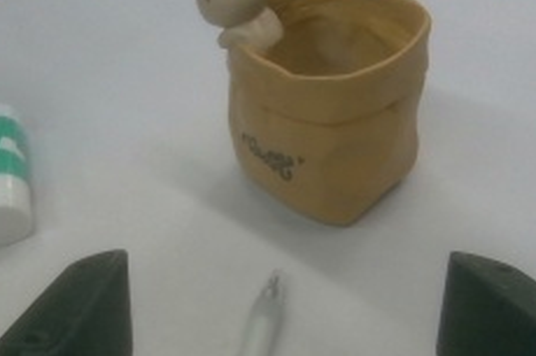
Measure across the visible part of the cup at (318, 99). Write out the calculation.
Real span ≈ 7.5 cm
Edge pixels: (229, 93), (417, 106)
Span in pixels = √((417 - 229)² + (106 - 93)²) = 188 px
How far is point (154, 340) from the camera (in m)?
0.21
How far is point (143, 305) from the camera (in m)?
0.22
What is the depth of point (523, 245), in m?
0.20
